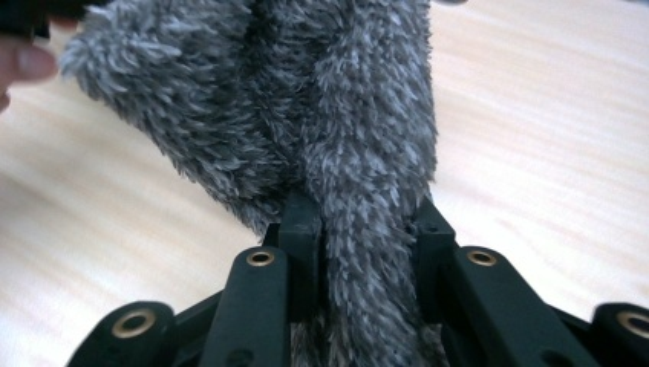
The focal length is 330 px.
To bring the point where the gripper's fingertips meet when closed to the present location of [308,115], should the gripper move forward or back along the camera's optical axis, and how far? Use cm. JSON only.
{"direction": "back", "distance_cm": 2.6}

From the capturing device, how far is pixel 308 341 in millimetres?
80

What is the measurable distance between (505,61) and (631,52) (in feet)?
0.418

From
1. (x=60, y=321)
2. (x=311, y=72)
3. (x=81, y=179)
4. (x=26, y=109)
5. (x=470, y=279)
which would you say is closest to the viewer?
(x=470, y=279)

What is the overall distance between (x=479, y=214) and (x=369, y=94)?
0.179 metres

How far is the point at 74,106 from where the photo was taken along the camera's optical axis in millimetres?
263

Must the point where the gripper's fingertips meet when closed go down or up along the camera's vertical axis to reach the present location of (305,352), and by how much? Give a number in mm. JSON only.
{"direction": "down", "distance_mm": 35}

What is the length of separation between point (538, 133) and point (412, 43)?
9.31 inches

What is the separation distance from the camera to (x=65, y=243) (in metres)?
0.205

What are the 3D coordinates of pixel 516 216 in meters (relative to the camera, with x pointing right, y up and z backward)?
(0.130, -0.023, -0.224)

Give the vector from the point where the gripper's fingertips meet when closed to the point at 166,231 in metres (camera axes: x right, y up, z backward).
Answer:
(-0.109, -0.024, -0.099)

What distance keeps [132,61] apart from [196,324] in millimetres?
55

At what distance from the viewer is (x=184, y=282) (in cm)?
19.5

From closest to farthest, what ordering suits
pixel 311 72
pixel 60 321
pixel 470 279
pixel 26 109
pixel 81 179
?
pixel 470 279, pixel 311 72, pixel 60 321, pixel 81 179, pixel 26 109

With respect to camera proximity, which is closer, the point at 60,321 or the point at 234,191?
the point at 234,191

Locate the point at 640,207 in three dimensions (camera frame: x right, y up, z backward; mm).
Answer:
(221, -17, -231)

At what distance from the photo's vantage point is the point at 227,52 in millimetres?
73

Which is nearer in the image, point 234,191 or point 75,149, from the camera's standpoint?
point 234,191

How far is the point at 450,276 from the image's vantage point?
0.223 feet

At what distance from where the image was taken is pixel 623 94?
0.288 m

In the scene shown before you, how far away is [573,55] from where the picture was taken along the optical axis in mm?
313

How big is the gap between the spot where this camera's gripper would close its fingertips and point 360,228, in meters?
0.038

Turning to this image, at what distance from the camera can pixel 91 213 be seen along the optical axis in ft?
0.709

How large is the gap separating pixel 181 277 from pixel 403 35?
7.14 inches

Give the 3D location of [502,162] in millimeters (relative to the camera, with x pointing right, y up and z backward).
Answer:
(133, 15, -246)

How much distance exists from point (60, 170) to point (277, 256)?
0.787ft
